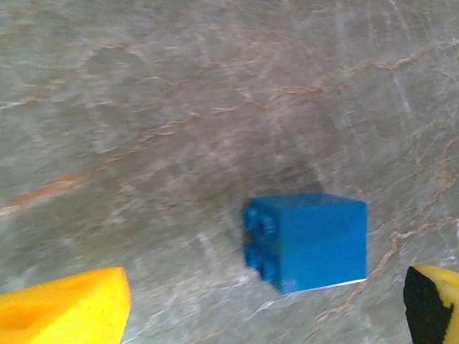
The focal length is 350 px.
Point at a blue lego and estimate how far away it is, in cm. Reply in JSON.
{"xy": [308, 238], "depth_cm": 13.0}
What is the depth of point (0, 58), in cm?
12.0
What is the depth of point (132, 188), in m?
0.137
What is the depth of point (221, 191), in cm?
15.0
